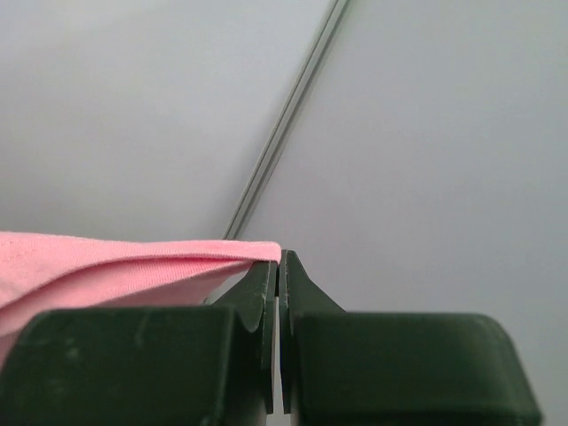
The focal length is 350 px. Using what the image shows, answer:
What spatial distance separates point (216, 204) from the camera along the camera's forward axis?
83.7 cm

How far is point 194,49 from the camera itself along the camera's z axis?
0.629 meters

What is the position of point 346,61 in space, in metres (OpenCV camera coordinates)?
(0.107, -0.264, 0.606)

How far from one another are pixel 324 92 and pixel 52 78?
47.6 centimetres

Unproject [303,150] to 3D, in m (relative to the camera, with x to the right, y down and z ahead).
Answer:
(0.036, -0.122, 0.681)

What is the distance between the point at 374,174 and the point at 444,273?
0.176 metres

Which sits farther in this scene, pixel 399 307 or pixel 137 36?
pixel 137 36

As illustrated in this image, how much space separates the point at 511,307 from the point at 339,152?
0.344 m

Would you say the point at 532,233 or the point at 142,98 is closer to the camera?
the point at 532,233

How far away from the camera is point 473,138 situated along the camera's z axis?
15.24 inches

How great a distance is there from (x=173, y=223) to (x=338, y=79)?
19.48 inches

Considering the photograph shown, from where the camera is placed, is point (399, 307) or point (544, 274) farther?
point (399, 307)

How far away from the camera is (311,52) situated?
2.234 ft

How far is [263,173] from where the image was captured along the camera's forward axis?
796 millimetres

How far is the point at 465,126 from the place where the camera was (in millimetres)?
397

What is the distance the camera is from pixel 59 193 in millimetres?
703

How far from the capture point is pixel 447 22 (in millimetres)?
435

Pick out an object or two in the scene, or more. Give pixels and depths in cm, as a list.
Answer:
- cloth (116,261): 12.3 cm
